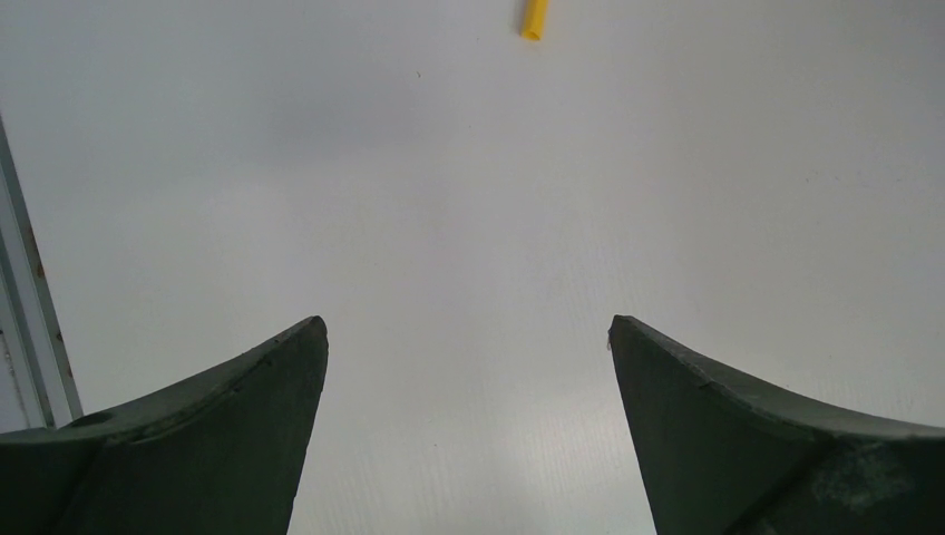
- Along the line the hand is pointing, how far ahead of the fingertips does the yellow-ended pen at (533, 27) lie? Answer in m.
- 0.223 m
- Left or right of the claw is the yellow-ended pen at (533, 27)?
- right
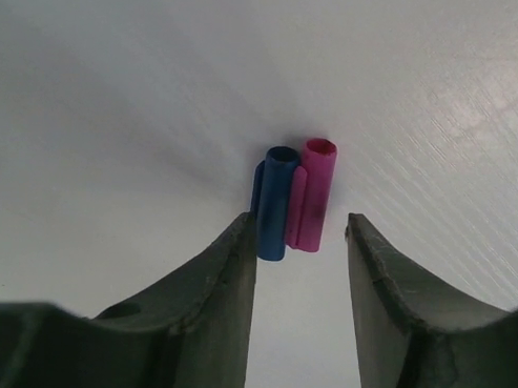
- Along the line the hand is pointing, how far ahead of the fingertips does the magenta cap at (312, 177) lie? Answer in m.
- 0.008 m
